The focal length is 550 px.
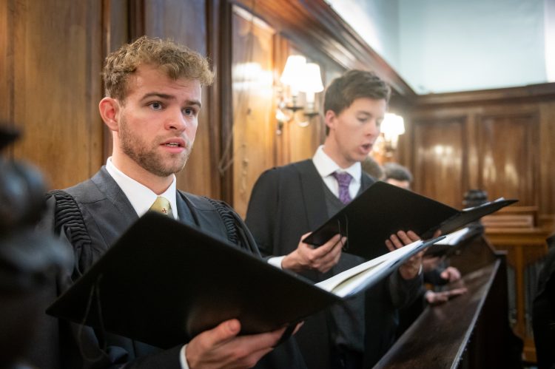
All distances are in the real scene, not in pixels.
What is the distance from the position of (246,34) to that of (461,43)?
18.8ft

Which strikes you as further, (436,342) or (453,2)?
(453,2)

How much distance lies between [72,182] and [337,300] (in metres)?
1.61

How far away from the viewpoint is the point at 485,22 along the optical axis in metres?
8.24

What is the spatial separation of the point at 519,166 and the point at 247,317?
24.7 ft

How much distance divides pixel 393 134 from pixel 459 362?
4.79 m

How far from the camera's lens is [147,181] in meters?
1.47

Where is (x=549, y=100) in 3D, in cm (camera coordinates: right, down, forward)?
(370, -115, 747)

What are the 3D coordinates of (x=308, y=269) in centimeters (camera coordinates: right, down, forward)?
(11, 31, 198)

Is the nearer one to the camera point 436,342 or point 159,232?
point 159,232

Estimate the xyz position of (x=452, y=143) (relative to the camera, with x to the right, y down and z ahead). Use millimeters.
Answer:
(2565, -596, 8039)

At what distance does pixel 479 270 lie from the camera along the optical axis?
409cm

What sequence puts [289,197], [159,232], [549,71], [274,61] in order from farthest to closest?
[549,71]
[274,61]
[289,197]
[159,232]

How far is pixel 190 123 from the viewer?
1.54 meters

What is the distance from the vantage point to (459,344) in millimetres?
2004

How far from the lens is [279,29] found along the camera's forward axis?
4.16 metres

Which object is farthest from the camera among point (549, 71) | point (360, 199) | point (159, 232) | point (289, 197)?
point (549, 71)

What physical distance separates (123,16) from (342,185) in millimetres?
1279

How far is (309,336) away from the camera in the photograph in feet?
7.04

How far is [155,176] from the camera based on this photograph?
1.48 metres

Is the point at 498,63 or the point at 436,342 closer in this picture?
the point at 436,342

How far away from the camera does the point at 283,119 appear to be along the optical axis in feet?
13.3

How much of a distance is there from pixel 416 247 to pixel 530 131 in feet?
23.4
